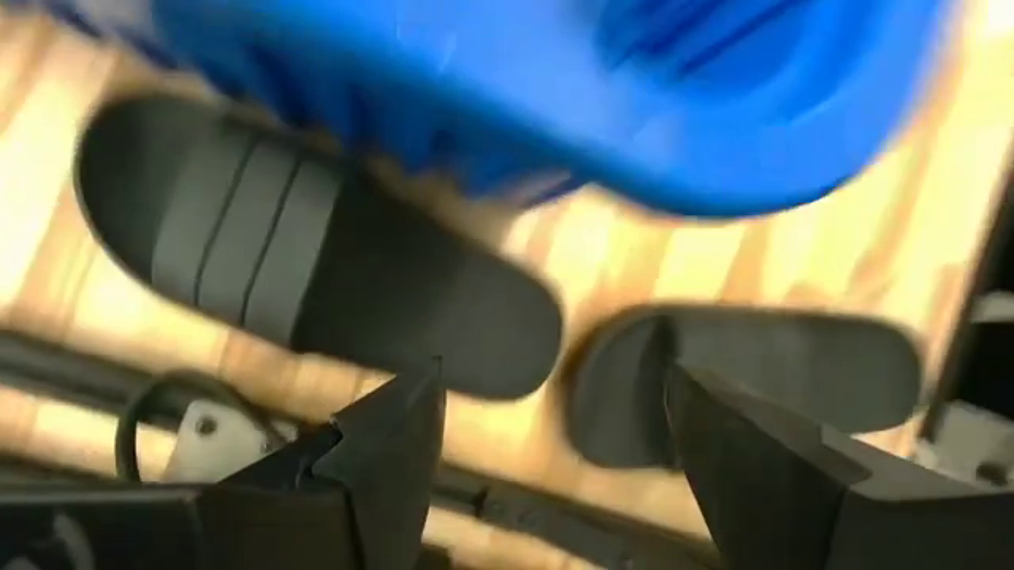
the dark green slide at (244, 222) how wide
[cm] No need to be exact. I'd say 8 centimeters.
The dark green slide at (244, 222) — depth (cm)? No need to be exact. Approximately 22 centimeters.
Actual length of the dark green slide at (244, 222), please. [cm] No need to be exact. around 25 centimeters
